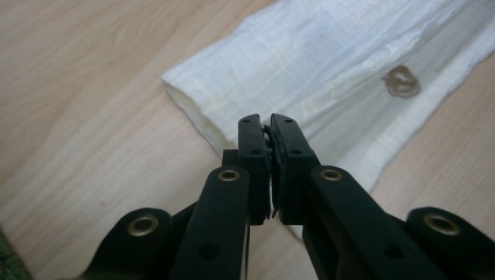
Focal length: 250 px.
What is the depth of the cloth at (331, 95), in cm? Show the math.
Physical span ≈ 19.5 cm
Edge pixels: (171, 95), (446, 95)
Apparent span = 446 - 171 = 275 px
Distance from the camera = focal length · physical span / apparent span = 250 · 19.5 / 275 = 17.7 cm
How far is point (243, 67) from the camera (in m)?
0.182
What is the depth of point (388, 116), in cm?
17.2
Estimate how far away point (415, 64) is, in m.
0.190
